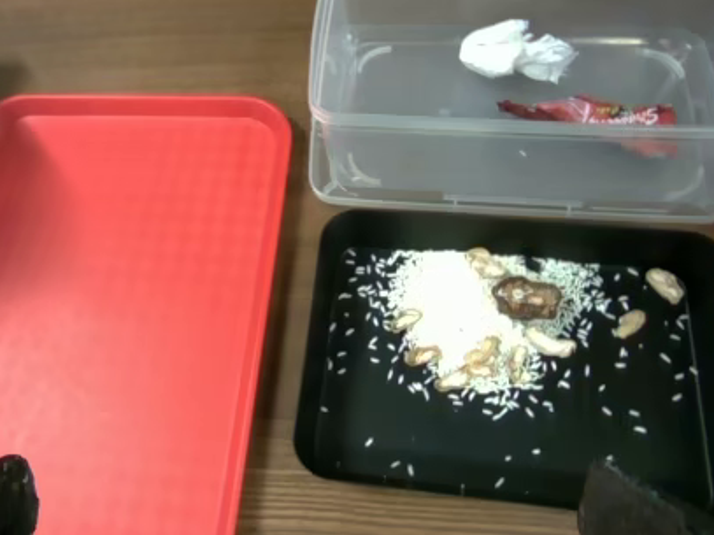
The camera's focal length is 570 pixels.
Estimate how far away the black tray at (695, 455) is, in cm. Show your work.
Actual size ≈ 18.6 cm
Opposite edges: (530, 503), (563, 224)
Size in the image = sqrt((563 - 530)^2 + (503 - 224)^2) = 281 px
Distance from the camera = focal length * actual size / size in the image = 570 * 18.6 / 281 = 37.7 cm
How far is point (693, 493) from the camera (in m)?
0.344
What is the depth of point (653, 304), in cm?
39.5
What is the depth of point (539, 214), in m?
0.431
